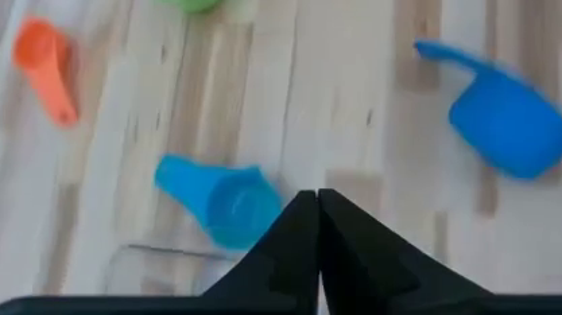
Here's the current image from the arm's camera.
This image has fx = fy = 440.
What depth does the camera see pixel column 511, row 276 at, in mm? Roughly 326 mm.
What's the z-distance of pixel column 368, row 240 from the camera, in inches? Approximately 3.1 in.
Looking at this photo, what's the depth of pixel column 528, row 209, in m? About 0.330 m.
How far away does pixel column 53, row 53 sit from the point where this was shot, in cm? About 48.2 cm.
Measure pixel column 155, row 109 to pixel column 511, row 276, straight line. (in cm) The distance is about 35.6 cm.
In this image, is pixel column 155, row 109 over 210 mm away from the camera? Yes.
